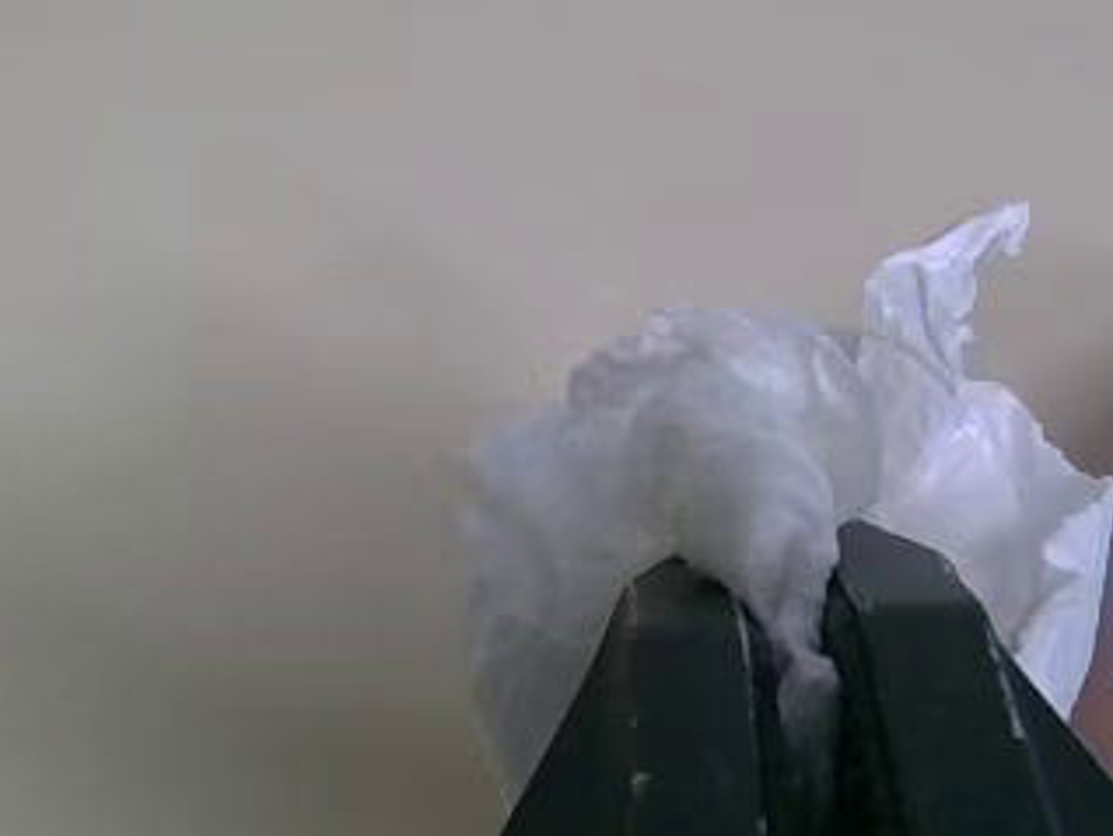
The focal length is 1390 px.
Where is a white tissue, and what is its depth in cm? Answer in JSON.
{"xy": [719, 442], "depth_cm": 8.9}
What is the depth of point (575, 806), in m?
0.067
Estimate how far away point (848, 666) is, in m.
0.073
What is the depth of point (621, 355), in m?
0.103
